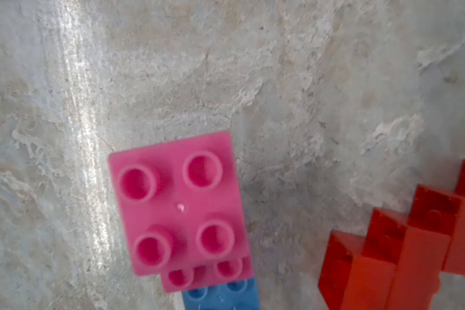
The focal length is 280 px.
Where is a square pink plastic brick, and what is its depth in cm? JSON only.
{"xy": [175, 181], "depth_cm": 7.3}
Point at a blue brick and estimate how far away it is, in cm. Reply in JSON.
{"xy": [222, 309], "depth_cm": 11.8}
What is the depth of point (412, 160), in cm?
14.8
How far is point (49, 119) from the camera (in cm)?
14.7
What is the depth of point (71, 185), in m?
0.152
